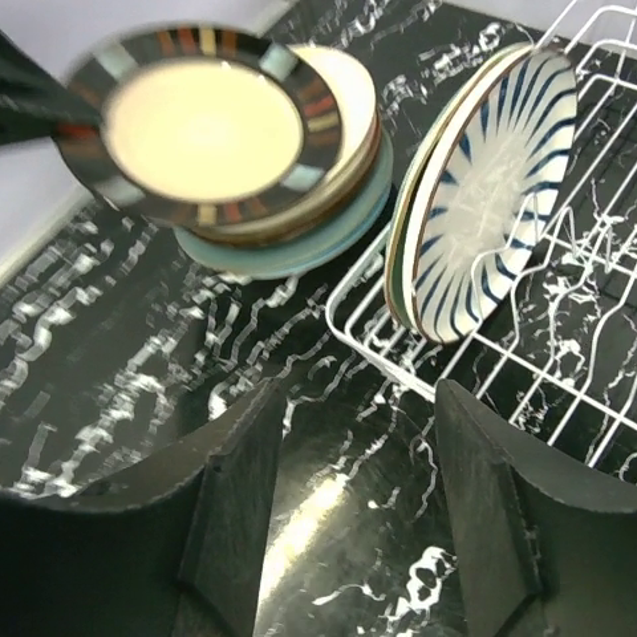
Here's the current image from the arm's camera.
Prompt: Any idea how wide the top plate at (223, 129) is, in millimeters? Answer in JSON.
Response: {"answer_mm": 198}

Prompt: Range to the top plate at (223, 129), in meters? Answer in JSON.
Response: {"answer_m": 0.449}

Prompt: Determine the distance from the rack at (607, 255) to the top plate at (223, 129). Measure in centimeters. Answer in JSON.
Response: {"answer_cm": 34.5}

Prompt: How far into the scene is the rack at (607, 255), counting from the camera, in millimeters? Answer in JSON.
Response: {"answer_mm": 436}

